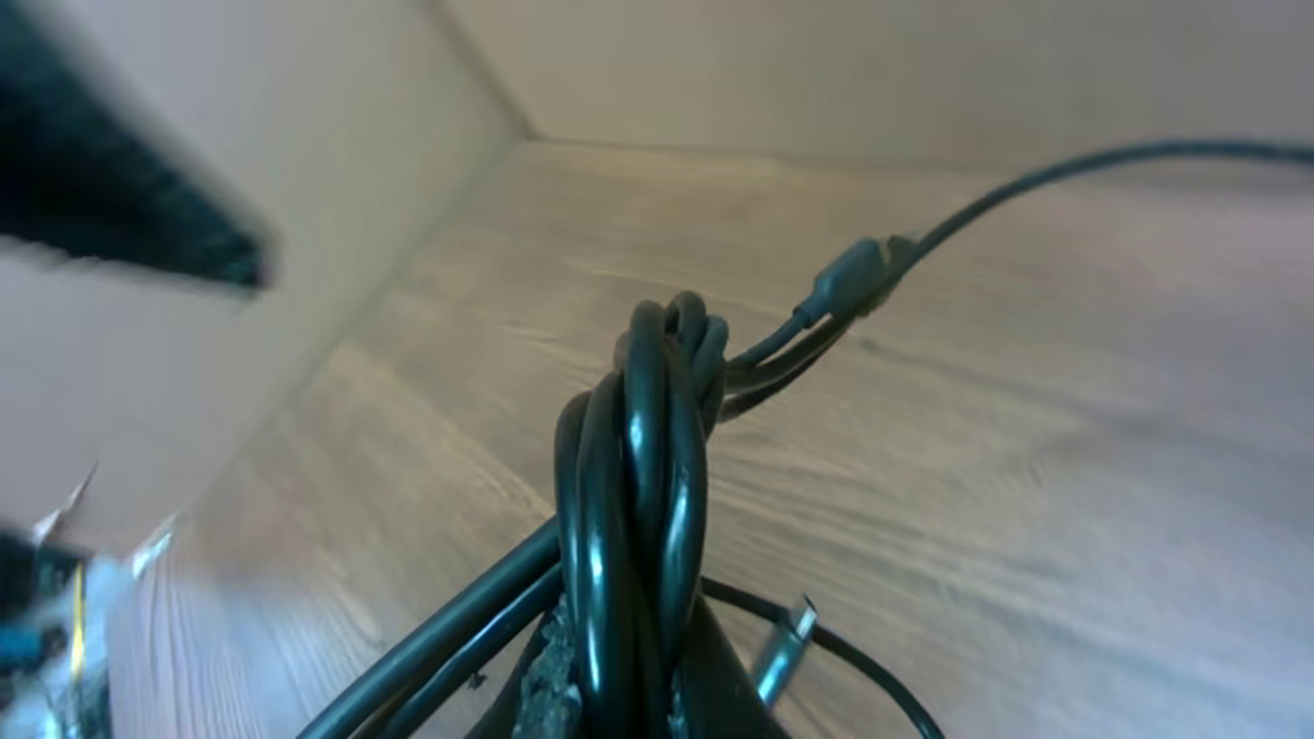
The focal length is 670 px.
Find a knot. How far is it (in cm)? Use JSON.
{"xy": [637, 423], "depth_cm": 8.0}
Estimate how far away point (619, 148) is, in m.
0.80
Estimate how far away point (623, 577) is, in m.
0.07
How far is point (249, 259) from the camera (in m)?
0.13
